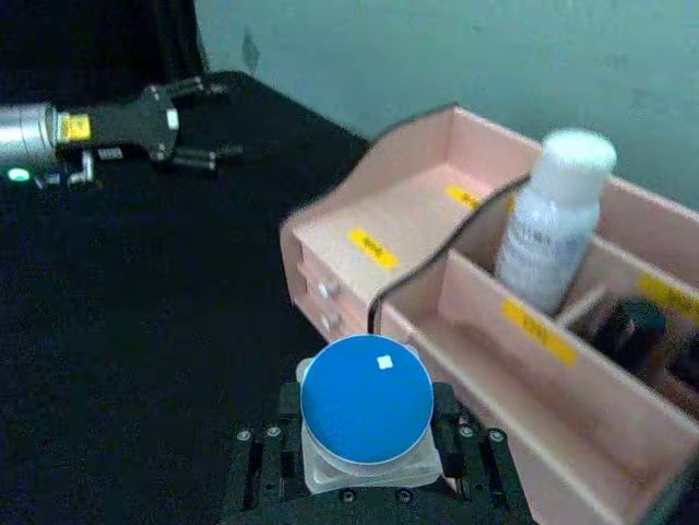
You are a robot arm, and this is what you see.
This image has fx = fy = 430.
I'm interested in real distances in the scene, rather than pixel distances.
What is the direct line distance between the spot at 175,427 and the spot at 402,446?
around 23.3 cm
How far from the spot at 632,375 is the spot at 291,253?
around 24.8 cm
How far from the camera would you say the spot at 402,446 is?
around 13.8 cm
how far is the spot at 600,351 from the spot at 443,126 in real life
around 22.8 cm
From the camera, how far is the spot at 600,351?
around 24.4 cm
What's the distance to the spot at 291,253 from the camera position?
around 35.5 cm
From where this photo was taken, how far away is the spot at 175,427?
around 31.2 cm
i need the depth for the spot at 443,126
around 38.2 cm
